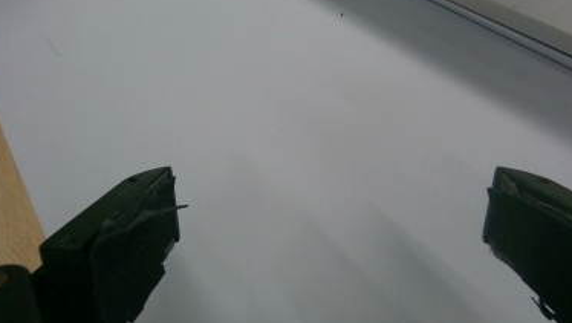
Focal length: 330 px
* **point [543, 169] vs point [389, 314] closest:** Point [389, 314].
* **point [236, 306] camera distance:** 12.4 cm.
* **lens-to-point [20, 250] distance:** 14.7 cm.
* **point [389, 314]–point [159, 309] distance:** 8.5 cm.
* **depth of point [159, 309]:** 12.7 cm.
* **depth reading for point [407, 189]:** 14.0 cm.
